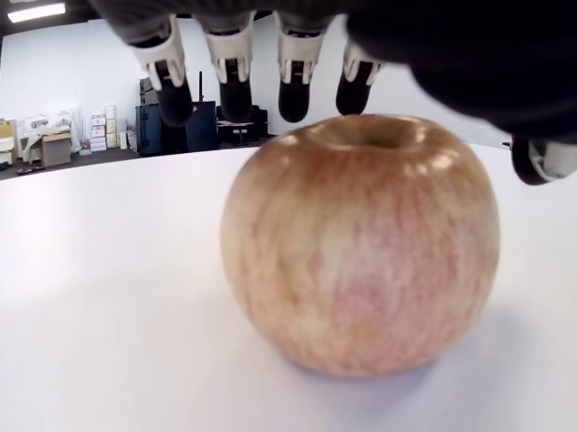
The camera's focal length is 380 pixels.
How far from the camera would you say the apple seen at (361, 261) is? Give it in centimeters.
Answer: 6.8 cm
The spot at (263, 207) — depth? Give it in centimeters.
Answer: 7.5 cm
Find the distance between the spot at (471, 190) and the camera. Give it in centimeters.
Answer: 7.5 cm
